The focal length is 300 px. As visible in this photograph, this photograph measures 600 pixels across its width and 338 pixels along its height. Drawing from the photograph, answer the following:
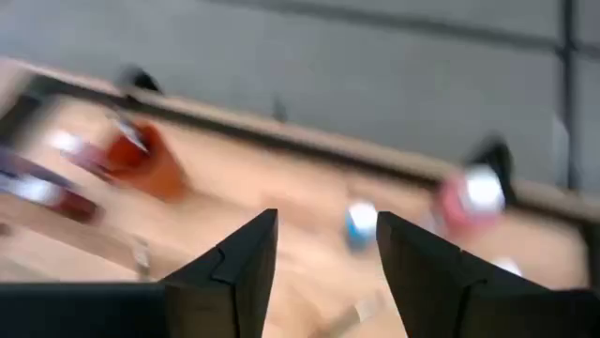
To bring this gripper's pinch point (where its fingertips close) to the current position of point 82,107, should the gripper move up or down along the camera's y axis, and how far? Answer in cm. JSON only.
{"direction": "up", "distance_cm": 13.2}

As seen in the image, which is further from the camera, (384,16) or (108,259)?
(384,16)

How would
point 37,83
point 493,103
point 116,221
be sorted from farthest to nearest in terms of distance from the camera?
1. point 493,103
2. point 37,83
3. point 116,221

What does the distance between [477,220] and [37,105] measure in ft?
2.262

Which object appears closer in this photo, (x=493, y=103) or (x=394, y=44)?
(x=493, y=103)

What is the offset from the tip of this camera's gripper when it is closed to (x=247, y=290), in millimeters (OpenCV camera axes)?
(-22, 8, -41)

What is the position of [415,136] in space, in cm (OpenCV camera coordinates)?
(54.2, -16.1, 143.6)

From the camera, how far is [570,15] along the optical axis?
170.0cm

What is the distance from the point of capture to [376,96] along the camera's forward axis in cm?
156.0

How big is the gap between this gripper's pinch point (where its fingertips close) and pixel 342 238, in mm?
312

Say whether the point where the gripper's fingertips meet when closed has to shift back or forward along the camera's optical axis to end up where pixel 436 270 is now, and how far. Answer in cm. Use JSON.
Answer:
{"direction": "back", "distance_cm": 4.0}

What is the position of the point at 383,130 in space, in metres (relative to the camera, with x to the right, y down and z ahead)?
(0.400, -0.196, 1.466)

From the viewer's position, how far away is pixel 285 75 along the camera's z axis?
167.1 cm

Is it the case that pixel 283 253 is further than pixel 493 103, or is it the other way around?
pixel 493 103

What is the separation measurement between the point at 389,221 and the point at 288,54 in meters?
1.779

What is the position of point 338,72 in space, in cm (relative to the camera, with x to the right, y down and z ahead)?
(20.8, -52.9, 165.2)

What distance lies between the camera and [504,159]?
0.394 m

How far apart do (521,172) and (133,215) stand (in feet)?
4.882

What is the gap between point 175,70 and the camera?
5.762 feet

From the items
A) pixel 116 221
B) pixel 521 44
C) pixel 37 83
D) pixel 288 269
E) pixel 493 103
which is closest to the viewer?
pixel 288 269

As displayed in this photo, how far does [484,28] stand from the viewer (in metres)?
1.709

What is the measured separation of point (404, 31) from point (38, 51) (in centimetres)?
226.4

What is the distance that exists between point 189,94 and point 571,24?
212.5cm

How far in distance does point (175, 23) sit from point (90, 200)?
73.29 inches

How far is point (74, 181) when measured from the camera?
47.6 cm

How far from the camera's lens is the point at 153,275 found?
0.404m

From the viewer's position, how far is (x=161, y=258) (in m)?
0.413
